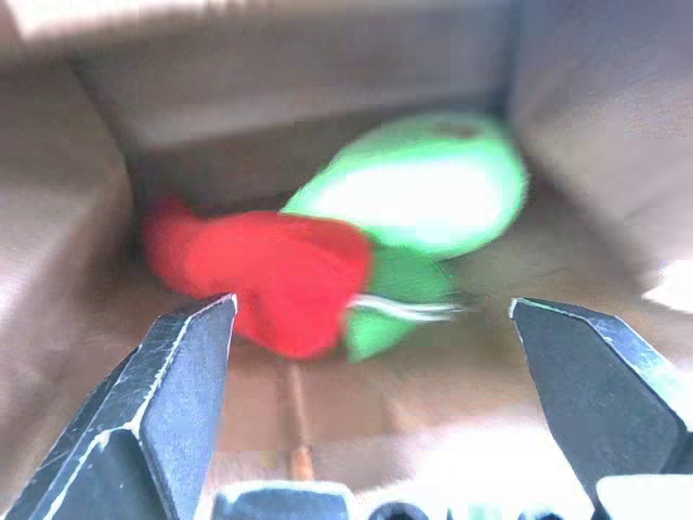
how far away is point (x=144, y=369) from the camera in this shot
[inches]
3 in.
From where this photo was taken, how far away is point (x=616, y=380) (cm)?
7 cm.
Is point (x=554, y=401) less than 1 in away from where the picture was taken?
No.
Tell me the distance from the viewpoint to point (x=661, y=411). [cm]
6 cm.
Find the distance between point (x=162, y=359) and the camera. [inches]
3 in.
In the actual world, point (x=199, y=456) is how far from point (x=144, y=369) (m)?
0.02 m.
